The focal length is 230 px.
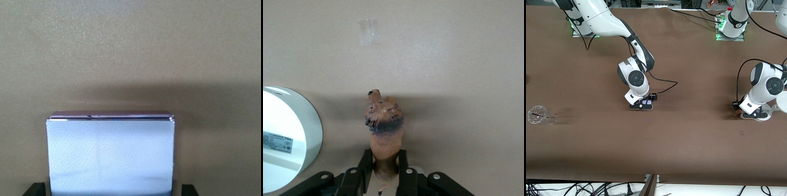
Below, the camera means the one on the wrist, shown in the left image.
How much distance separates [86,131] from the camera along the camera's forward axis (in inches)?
4.99

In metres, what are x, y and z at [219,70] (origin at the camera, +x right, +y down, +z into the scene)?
(0.054, -0.017, 0.140)

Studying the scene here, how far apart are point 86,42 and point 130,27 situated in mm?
28

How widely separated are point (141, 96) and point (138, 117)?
0.018 m

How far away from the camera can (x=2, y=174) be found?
0.151m

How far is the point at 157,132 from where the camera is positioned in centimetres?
12.8

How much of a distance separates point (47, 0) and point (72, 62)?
1.51 inches

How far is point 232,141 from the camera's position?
0.145 meters

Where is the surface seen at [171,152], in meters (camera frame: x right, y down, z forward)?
(0.023, 0.031, 0.130)

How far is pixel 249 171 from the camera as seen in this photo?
14.7 centimetres

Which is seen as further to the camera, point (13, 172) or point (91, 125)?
point (13, 172)

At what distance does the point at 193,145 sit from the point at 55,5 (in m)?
0.119

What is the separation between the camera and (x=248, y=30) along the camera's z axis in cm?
13.6

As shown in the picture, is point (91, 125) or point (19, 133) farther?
point (19, 133)

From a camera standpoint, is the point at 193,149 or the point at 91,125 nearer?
the point at 91,125

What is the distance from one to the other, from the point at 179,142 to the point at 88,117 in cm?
6.0

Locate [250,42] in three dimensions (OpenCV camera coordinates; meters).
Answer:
(0.071, -0.033, 0.137)

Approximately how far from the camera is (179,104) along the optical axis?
14.3cm

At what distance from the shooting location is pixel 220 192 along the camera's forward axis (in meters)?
0.150

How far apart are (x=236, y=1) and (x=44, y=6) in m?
0.112

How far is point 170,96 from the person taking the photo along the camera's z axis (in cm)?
14.2
